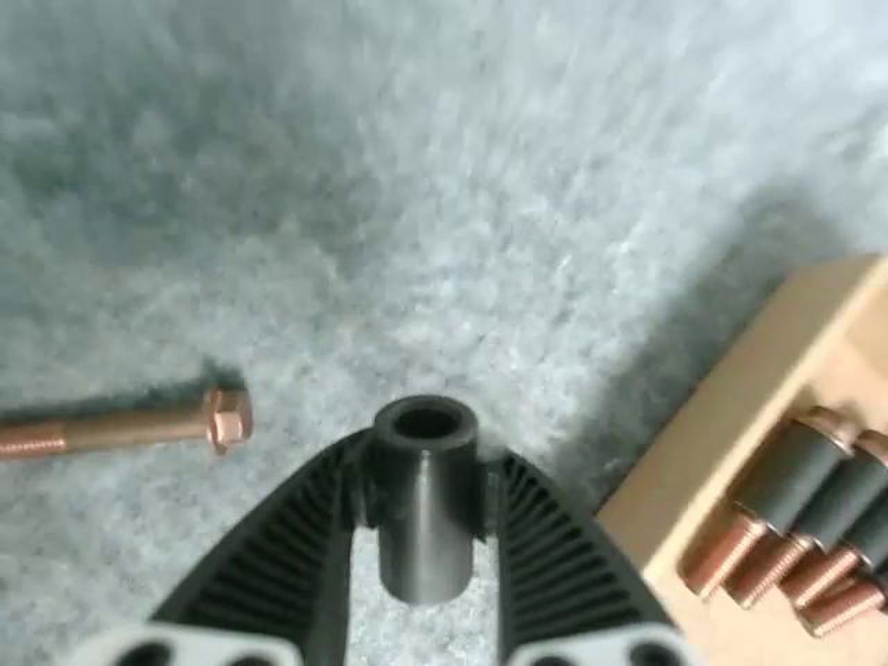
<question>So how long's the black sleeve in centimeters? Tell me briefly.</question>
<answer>I'd put the black sleeve at 4.1 centimeters.</answer>
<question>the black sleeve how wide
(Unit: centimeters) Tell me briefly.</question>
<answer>Just about 2.2 centimeters.</answer>
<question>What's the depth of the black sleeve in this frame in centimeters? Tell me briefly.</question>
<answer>Looks like 11.7 centimeters.</answer>
